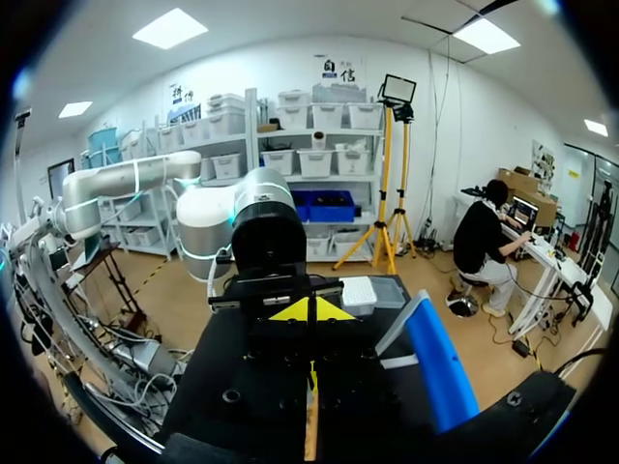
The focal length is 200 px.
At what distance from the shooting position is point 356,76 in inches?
70.66

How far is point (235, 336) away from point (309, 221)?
1.431 metres

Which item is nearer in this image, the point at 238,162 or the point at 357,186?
the point at 238,162

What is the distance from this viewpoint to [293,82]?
6.095 feet

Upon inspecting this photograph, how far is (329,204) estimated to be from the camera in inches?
77.08

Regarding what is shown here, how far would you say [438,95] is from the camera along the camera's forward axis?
176.5 centimetres

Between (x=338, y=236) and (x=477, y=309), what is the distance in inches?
64.98

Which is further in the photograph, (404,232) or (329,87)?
(404,232)

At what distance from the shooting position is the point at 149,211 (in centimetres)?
243.6

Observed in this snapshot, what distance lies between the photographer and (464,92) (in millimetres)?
1685

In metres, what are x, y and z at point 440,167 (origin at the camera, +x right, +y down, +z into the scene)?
(1.586, -0.730, 2.126)

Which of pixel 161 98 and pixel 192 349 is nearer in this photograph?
pixel 192 349

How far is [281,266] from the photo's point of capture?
7.71 inches

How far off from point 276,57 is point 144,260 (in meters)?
3.183

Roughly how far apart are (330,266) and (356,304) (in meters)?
1.582

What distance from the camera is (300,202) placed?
83.98 inches

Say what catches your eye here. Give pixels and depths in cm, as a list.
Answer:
- blue bar (440,371): 18.7 cm

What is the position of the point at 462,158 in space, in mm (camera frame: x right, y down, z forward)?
(1951, -891, 2040)
